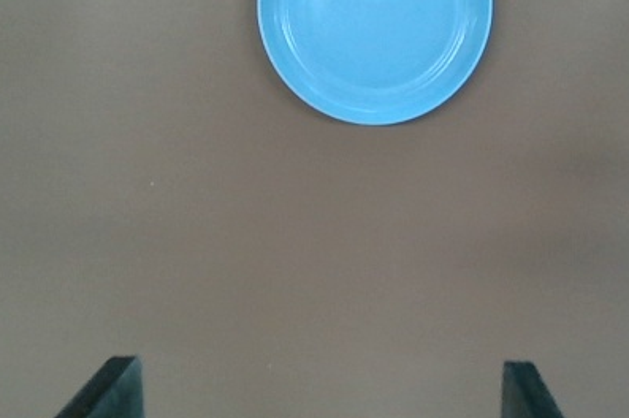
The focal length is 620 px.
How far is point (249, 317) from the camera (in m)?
0.61
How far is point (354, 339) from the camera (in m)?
0.61
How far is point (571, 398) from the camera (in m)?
0.62
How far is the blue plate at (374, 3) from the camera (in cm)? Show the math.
Physical size ≈ 20.2 cm
Edges: (257, 5), (493, 5)
Size in the image = 493 − 257 = 236 px
Distance from the camera = focal length × physical size / size in the image = 620 × 20.2 / 236 = 53.1 cm
